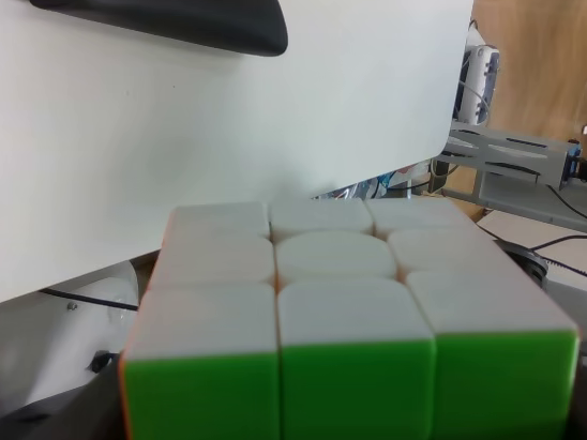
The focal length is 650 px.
1. The point at (140, 109) — depth? In centimeters, please.
40.2 centimetres
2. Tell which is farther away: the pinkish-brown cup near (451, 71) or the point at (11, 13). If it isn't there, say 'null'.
null
